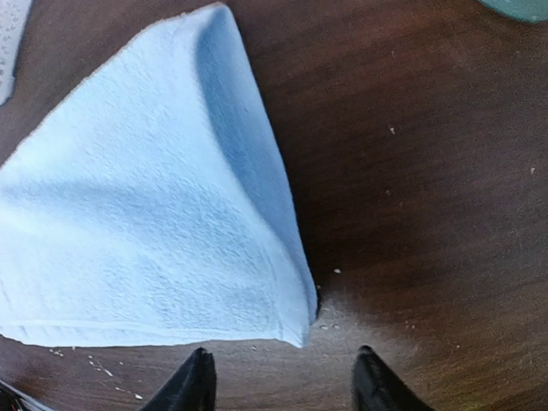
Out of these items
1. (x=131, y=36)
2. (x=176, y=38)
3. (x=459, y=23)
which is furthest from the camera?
(x=131, y=36)

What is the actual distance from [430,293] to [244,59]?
0.131 m

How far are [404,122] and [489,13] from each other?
0.070m

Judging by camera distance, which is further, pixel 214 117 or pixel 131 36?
pixel 131 36

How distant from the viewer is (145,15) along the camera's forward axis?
13.6 centimetres

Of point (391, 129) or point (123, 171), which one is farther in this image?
point (123, 171)

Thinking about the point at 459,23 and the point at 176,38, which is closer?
the point at 459,23

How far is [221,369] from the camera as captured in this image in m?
0.152

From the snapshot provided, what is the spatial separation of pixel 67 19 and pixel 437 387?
1.127 ft

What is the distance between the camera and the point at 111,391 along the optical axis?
0.196 meters

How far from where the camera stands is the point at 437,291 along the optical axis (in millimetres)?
111

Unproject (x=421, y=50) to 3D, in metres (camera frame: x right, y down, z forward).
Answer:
(0.061, -0.064, 0.100)

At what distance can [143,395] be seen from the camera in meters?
0.181

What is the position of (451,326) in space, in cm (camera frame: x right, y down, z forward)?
(8.1, 5.5, 11.0)

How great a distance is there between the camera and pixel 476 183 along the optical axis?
0.101 m

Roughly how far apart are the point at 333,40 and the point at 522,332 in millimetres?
164

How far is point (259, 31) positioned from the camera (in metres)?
0.119

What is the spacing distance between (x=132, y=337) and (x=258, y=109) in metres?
0.163

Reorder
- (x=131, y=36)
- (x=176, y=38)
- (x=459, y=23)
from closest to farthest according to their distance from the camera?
(x=459, y=23), (x=176, y=38), (x=131, y=36)

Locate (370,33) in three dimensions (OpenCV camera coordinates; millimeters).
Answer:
(41, -72, 105)

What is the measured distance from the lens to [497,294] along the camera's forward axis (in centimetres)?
10.2

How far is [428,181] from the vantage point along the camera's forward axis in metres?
0.107

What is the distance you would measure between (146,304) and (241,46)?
0.146 meters
